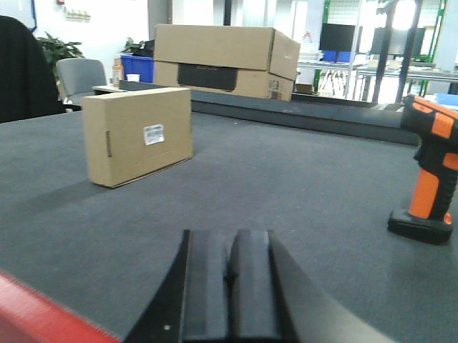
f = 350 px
If this image had been mistakenly mirrored left-to-right, on which side of the package would the scanner gun appear, left or right?
left
Suppose the image is mirrored so that its left and right trade places. Is the scanner gun then on the left or right side?
left
To move the package away from the middle of the image, do I slide it right or left?
left
